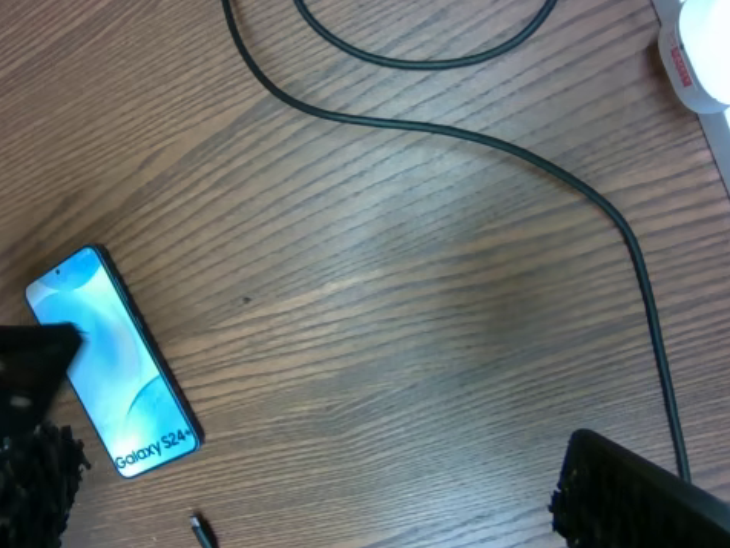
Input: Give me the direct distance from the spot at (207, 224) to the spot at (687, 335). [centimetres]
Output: approximately 28.0cm
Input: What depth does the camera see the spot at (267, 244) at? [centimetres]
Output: approximately 30.7cm
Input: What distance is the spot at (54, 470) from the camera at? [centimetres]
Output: approximately 8.2cm
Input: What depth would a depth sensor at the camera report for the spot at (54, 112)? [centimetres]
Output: approximately 31.9cm
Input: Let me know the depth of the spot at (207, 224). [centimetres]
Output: approximately 31.2cm
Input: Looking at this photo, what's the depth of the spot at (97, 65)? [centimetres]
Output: approximately 30.9cm
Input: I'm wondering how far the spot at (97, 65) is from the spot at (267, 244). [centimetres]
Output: approximately 16.4cm
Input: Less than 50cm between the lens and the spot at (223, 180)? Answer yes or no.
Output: yes
